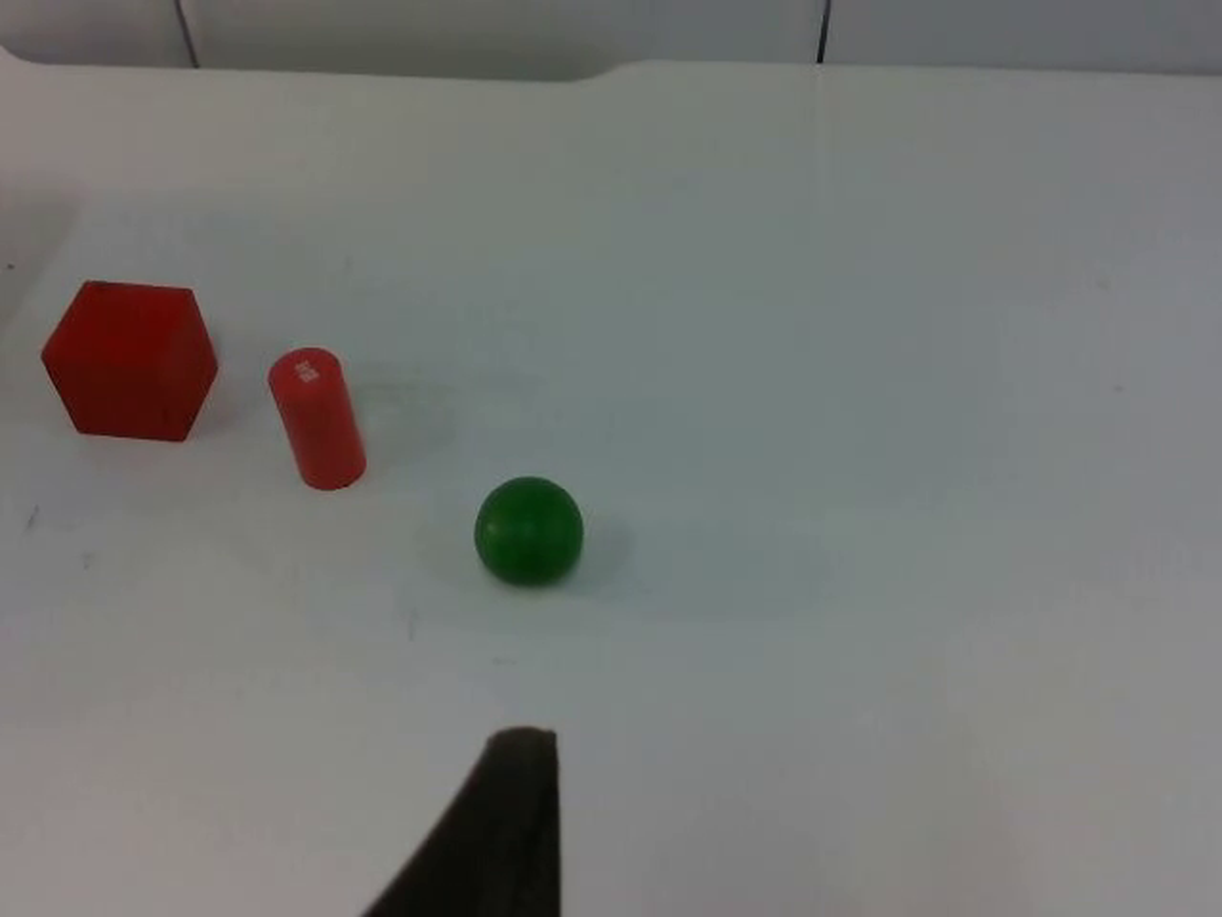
Planning a pinch grasp on the red cylinder at 319,419: how wide is it? Report lengths in millimetres. Digits only.
Answer:
28
Give me the width of the green ball at 529,530, please. Report lengths in millimetres. Digits only.
Answer:
43
